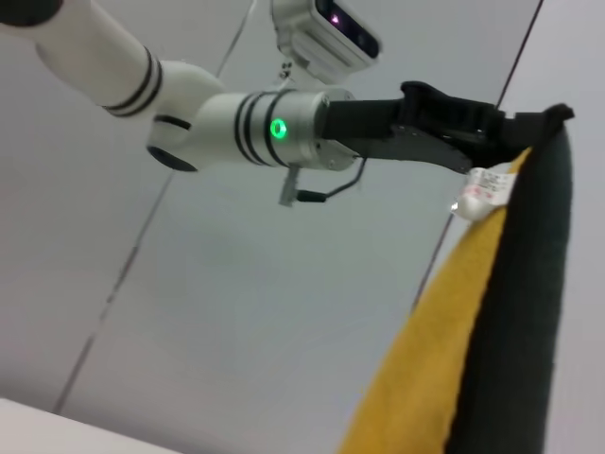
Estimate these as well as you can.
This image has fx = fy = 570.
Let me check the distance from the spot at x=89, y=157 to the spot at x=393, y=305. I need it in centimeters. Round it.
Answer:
They're about 45 cm apart.
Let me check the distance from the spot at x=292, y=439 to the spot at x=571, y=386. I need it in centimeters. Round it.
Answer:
They're about 36 cm apart.
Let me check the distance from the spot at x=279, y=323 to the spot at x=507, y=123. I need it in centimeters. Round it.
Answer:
They're about 47 cm apart.
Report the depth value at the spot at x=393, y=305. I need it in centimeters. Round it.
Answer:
It's 81 cm away.
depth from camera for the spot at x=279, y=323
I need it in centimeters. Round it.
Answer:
Estimated at 74 cm.
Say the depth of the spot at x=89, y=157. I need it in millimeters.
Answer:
It's about 627 mm away.
